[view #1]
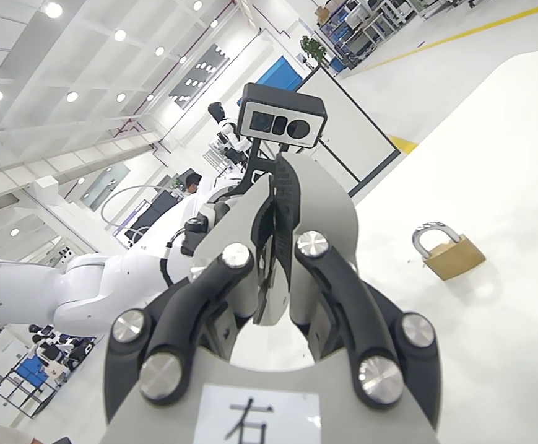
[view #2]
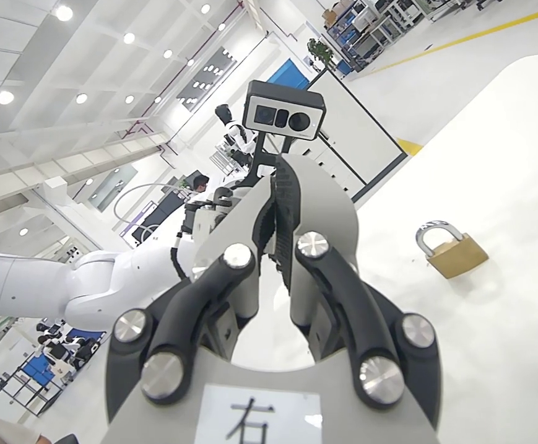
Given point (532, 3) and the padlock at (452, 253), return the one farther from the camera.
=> Point (532, 3)
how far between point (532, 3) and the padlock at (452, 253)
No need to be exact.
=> 3.3 m
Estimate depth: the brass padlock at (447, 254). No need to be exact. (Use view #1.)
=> 0.3 m
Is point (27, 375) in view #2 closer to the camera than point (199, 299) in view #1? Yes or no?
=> No
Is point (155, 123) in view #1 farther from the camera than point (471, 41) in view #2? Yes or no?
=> Yes
